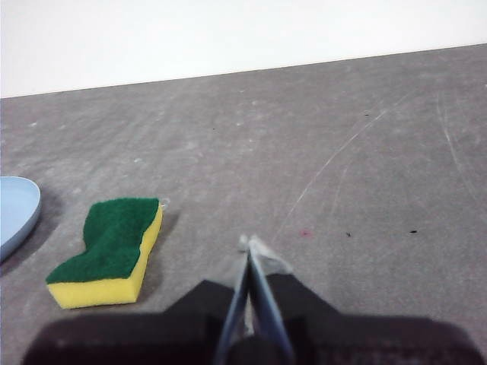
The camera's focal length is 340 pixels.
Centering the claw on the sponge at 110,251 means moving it 10.7 centimeters to the left and 7.5 centimeters down.
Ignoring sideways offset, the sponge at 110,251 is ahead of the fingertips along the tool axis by 11.5 centimeters.
